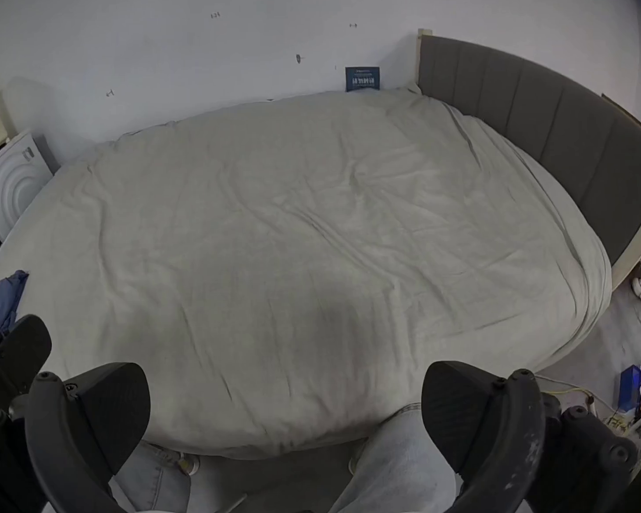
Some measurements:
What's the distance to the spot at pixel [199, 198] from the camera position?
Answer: 477mm
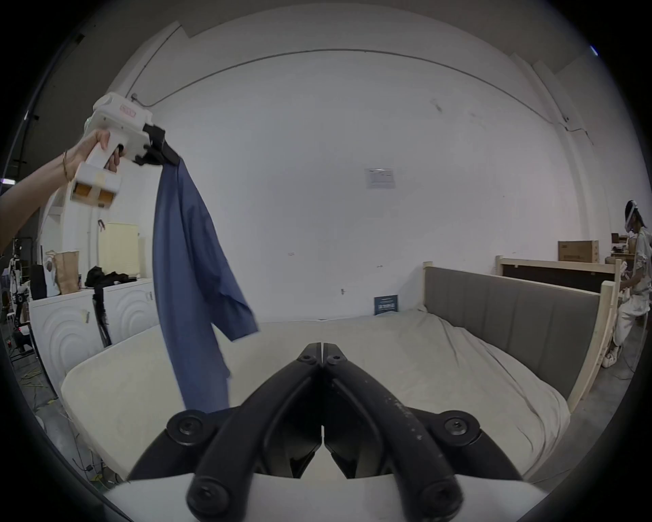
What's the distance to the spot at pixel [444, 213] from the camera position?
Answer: 1288mm
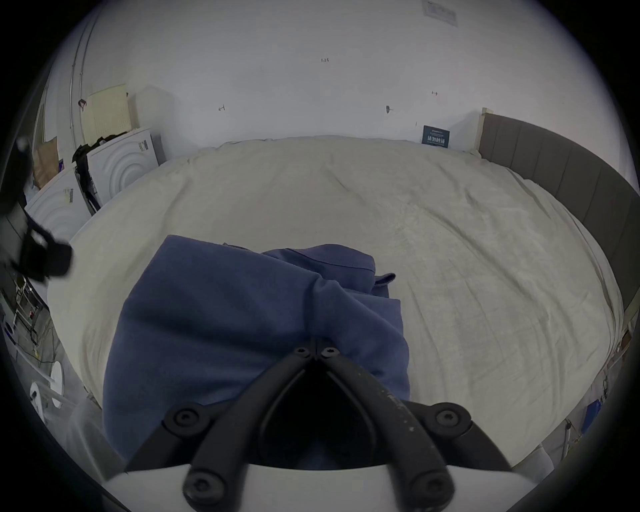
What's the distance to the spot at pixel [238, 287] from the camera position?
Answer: 108mm
